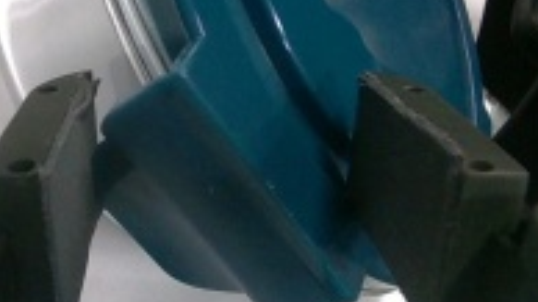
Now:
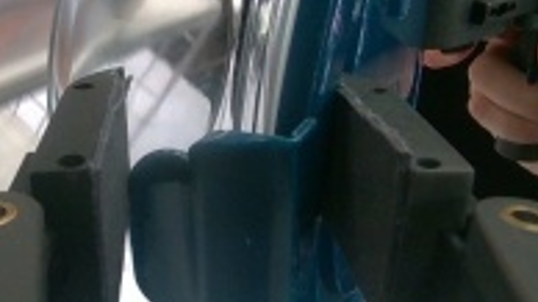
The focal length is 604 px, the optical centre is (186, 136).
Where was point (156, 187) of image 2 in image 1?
moved
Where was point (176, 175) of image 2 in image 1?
moved
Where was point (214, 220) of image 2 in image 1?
moved
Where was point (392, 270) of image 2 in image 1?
on the gripper
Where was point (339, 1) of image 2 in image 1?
moved
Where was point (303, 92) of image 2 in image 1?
moved
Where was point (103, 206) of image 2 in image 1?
on the gripper
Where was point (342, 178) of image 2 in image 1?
on the gripper
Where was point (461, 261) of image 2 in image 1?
on the gripper
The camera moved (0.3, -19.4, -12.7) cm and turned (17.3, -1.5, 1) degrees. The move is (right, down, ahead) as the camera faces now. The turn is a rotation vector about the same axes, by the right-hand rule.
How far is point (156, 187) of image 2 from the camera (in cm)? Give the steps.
In image 1: it moved, so can't triangulate
Depth ≈ 11.1 cm
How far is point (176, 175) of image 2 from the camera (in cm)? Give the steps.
In image 1: it moved, so can't triangulate
Depth ≈ 10.9 cm
